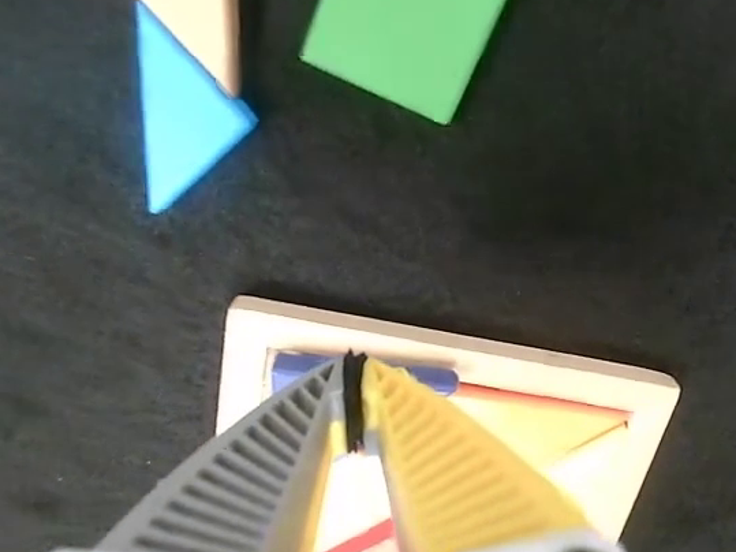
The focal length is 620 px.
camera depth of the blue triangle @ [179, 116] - 127 millimeters.
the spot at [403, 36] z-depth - 121 millimeters.
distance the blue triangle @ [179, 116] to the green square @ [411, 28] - 50 millimeters.
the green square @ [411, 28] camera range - 120 millimeters.
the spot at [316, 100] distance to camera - 130 millimeters.
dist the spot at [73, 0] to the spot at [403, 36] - 65 millimeters.
